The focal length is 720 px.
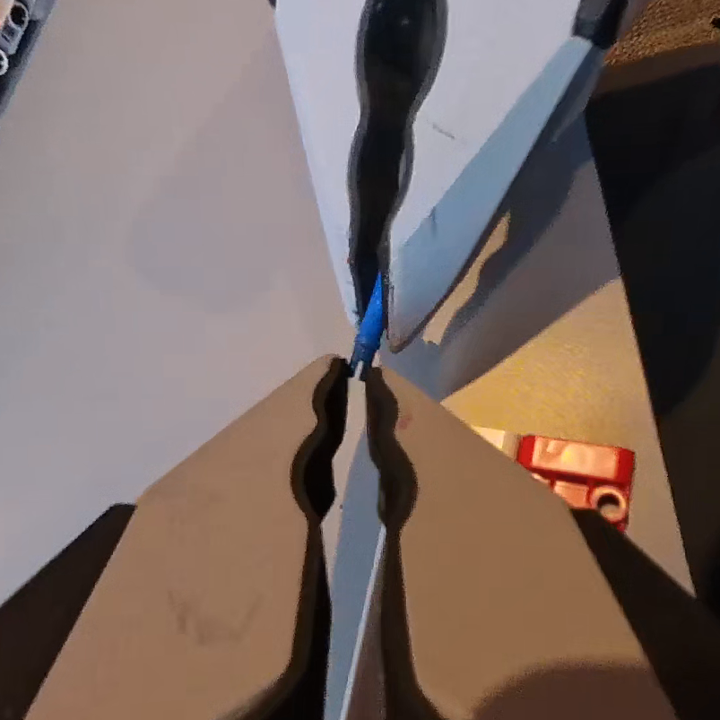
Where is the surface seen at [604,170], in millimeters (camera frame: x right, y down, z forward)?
(62, -47, 190)

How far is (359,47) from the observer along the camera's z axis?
13.4cm

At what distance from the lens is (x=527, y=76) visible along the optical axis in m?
0.119

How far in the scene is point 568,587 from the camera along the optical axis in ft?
0.265

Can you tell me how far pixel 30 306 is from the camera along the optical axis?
21.2 cm

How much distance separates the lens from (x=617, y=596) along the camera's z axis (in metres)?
0.079

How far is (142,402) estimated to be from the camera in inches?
7.57

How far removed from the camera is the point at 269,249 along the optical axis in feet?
0.641

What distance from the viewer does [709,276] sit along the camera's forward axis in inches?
6.77

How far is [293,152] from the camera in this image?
20.3 centimetres
